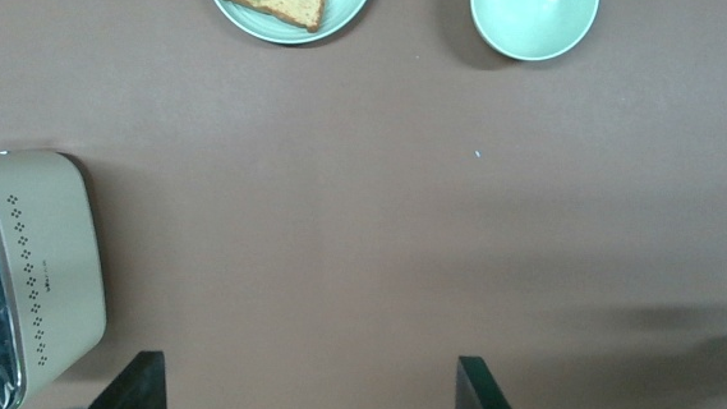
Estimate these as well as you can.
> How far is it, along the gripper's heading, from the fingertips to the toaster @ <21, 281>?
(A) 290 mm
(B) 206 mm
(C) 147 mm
(A)
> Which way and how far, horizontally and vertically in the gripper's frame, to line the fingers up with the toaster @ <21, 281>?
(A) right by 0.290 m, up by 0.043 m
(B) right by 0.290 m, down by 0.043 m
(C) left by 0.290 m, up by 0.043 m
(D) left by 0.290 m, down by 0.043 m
(D)
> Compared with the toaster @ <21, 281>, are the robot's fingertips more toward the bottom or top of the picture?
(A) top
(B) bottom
(B)
